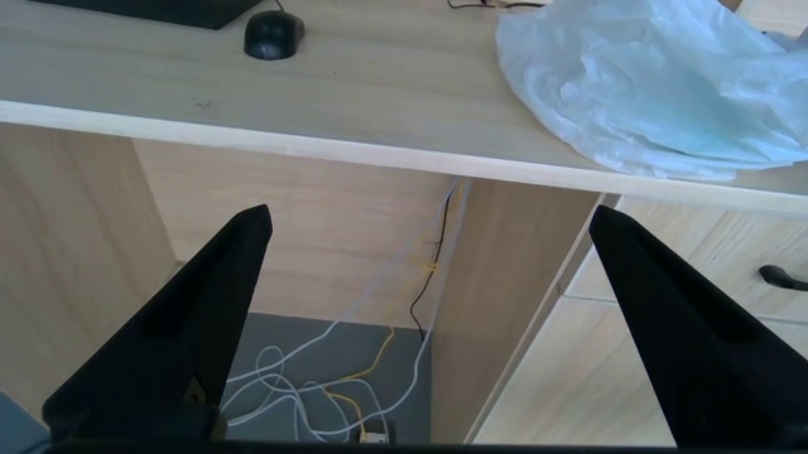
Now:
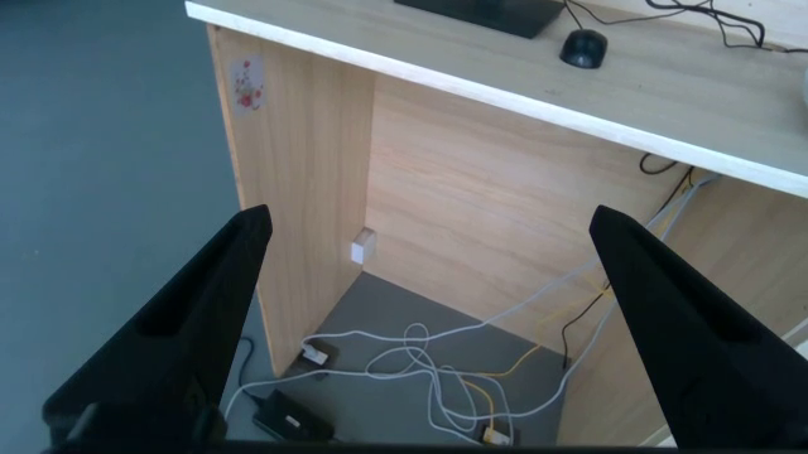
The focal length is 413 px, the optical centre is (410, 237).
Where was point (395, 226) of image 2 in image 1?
hidden
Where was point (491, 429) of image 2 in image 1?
[364, 433]
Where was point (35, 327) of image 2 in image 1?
out of view
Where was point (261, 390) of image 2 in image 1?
out of view
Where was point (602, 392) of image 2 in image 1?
[448, 366]
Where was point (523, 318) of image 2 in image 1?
[376, 308]
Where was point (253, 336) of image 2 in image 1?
hidden
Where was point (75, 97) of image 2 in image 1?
out of view
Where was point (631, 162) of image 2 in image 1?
hidden
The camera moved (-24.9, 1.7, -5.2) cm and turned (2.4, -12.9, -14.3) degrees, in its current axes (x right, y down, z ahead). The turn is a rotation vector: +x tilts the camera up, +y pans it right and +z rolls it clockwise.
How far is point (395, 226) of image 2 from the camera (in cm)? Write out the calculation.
Match in image 1: hidden, so can't triangulate
Depth ≈ 131.0 cm
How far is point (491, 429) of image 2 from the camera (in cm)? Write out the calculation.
Match in image 1: (364, 433)
Lens distortion: small
Corrected for the turn = (364, 433) rotated by (-2.4, 12.9, 14.3) degrees = (407, 446)
Parallax in x = 407 − 491 = -84 px
Pixels from centre = 407 − 410 = -3 px
Depth = (focal length × move right − pixels from centre × move ahead) / parallax = (413 × (-24.9) − (-3) × (-5.2)) / (-84) = (-10283.7 − 15.6) / (-84) = -10299.3 / (-84) = 122.6 cm
